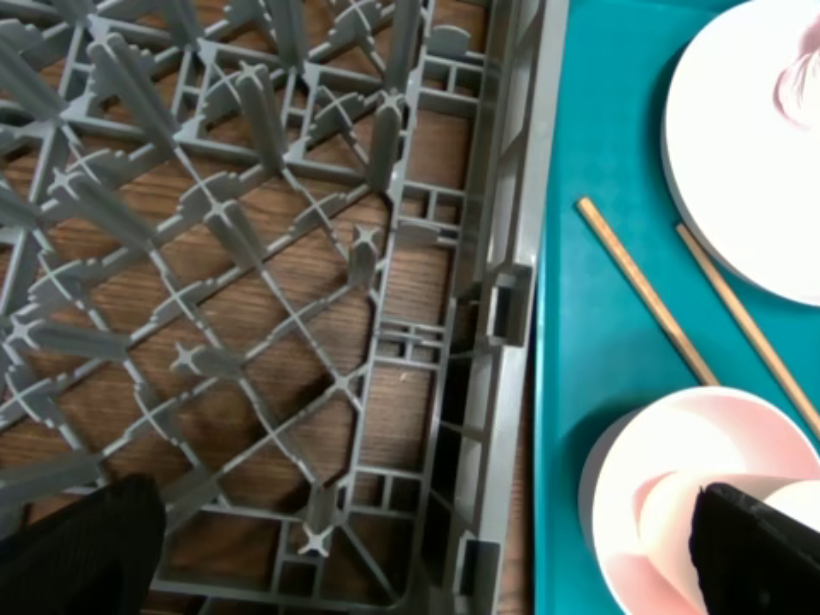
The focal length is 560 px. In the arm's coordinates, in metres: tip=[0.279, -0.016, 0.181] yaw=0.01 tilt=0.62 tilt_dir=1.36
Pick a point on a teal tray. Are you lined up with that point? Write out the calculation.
Teal tray: at (609, 366)
Spot straight below the gripper: (370, 431)
Offset right in the picture ≈ 0.128 m
Offset up in the picture ≈ 0.034 m
Picture right, in the arm's axes = (cos(yaw), sin(yaw)) = (cos(0.01), sin(0.01)) = (1.000, 0.010)
Picture up, in the arm's axes = (-sin(yaw), cos(yaw)) = (-0.010, 1.000)
Move = offset right × picture right + offset up × picture up = 0.128 × (1.000, 0.010) + 0.034 × (-0.010, 1.000) = (0.128, 0.035) m
Goal = tip + move = (0.279, -0.016) + (0.128, 0.035) = (0.407, 0.019) m
Length of the move = √(0.128² + 0.035²) = 0.133 m
Lined up (within 0.02 m)? 0.133 ≥ 0.02, so no
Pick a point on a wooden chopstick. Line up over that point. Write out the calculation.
Wooden chopstick: at (745, 322)
Spot straight below the gripper: (370, 431)
Offset right in the picture ≈ 0.209 m
Offset up in the picture ≈ 0.059 m
Picture right, in the arm's axes = (cos(yaw), sin(yaw)) = (cos(0.01), sin(0.01)) = (1.000, 0.010)
Picture up, in the arm's axes = (-sin(yaw), cos(yaw)) = (-0.010, 1.000)
Move = offset right × picture right + offset up × picture up = 0.209 × (1.000, 0.010) + 0.059 × (-0.010, 1.000) = (0.208, 0.061) m
Goal = tip + move = (0.279, -0.016) + (0.208, 0.061) = (0.487, 0.045) m
Length of the move = √(0.208² + 0.061²) = 0.217 m
Lined up already (within 0.02 m)? 0.217 ≥ 0.02, so no
